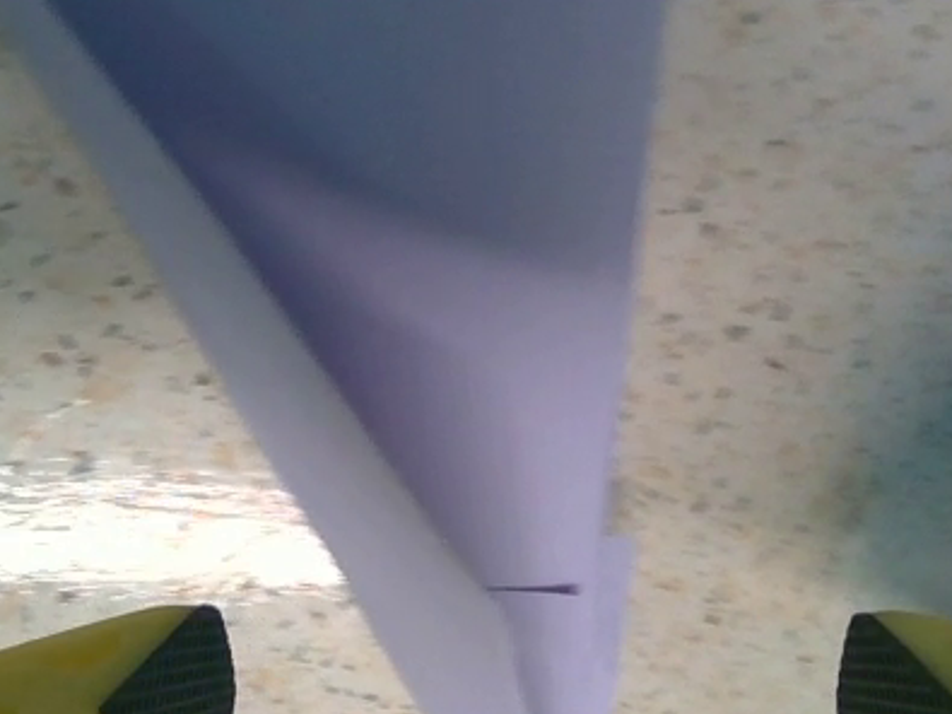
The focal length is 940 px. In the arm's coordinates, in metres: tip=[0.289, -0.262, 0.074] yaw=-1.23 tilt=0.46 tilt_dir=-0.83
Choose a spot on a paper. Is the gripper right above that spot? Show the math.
Paper: at (362, 124)
Going straight down, the gripper lands at: (369, 422)
Offset right in the image ~ 0.002 m
Offset up in the image ~ 0.046 m
Image right, in the arm's axes = (cos(yaw), sin(yaw)) = (cos(-1.23), sin(-1.23)) = (0.334, -0.942)
Image up, in the arm's axes = (-sin(yaw), cos(yaw)) = (0.942, 0.334)
Move = offset right * image right + offset up * image up = 0.002 * (0.334, -0.942) + 0.046 * (0.942, 0.334) = (0.044, 0.013) m
Target = tip + move = (0.289, -0.262) + (0.044, 0.013) = (0.333, -0.249) m
Distance to move = sqrt(0.044**2 + 0.013**2) = 0.046 m
Lined up (within 0.02 m)? 0.046 >= 0.02, so no
